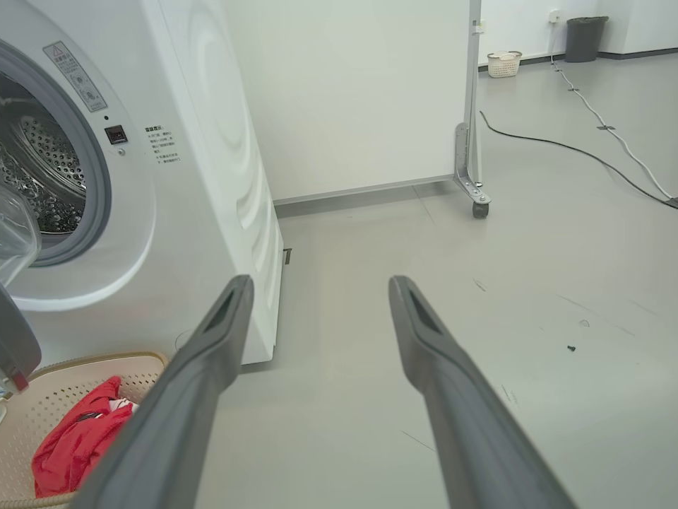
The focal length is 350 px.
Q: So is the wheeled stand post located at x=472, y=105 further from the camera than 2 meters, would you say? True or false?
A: False.
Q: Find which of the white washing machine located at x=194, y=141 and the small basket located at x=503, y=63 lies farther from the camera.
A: The small basket.
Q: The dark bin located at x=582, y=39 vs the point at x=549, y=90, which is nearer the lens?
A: The point at x=549, y=90.
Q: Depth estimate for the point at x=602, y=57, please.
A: 2.677 meters.
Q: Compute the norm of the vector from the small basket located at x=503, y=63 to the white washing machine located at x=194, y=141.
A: 2.991 meters.
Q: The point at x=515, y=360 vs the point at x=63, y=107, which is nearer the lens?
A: The point at x=63, y=107.
